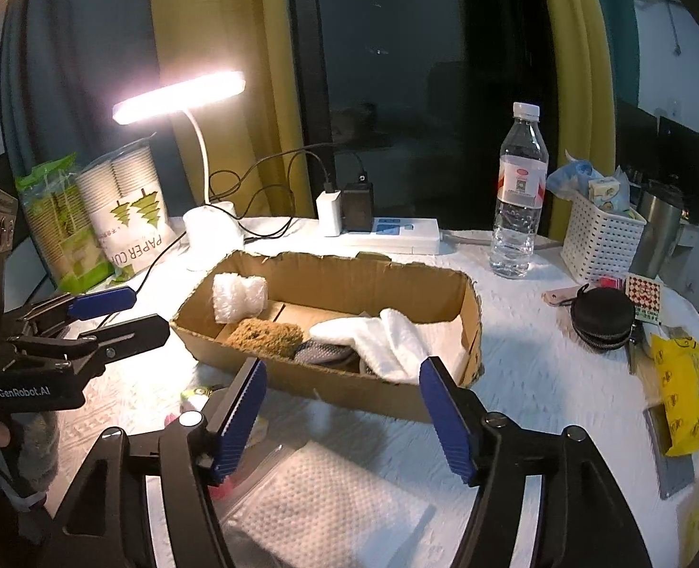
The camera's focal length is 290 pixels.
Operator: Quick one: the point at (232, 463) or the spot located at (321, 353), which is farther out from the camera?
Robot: spot located at (321, 353)
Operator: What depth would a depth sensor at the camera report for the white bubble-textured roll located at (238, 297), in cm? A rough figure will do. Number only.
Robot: 28
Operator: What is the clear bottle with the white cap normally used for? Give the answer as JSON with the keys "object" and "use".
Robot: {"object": "bottle", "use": "holding drinking water"}
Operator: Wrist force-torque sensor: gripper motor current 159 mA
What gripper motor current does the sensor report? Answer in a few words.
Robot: 159 mA
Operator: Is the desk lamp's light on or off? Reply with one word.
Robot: On
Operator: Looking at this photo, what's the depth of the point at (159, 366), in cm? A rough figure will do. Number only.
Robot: 27
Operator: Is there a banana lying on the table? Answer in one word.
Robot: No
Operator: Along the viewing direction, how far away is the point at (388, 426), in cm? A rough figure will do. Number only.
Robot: 21
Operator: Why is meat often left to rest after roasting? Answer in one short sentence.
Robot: Resting helps the meat keep its juices when it is cut.
